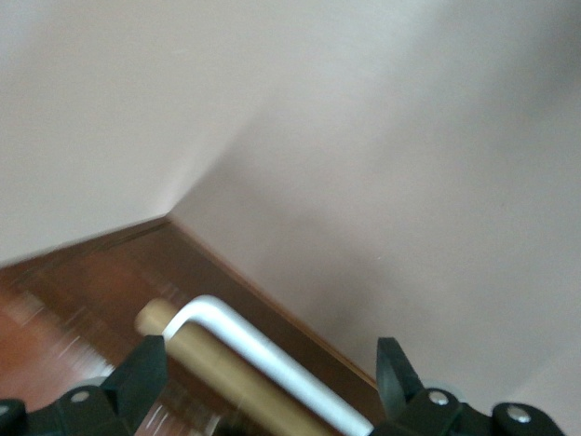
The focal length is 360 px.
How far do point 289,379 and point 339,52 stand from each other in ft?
0.958

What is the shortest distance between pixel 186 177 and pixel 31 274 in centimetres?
20.0

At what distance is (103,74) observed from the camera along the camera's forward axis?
378 mm

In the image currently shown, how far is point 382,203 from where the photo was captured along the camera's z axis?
36.3 centimetres

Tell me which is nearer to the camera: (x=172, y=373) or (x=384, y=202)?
(x=172, y=373)

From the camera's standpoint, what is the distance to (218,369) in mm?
235

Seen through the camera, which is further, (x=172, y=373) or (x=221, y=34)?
(x=221, y=34)

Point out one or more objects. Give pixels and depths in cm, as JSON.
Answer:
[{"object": "handle", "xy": [273, 357], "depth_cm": 23.7}]

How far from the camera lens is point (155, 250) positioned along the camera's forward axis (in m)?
0.318

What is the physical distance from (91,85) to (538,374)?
1.821 feet

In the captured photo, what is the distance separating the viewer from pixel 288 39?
1.153 ft

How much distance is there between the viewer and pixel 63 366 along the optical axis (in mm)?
186

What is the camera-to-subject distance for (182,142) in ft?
1.240

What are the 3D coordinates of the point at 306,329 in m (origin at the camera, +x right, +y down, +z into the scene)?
(0.018, 0.121, 0.392)

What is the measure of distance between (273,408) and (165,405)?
0.071 metres

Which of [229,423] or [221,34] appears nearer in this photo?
[229,423]

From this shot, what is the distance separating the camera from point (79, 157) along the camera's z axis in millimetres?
396

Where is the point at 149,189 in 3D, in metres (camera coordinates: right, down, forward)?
(-0.152, -0.031, 0.390)
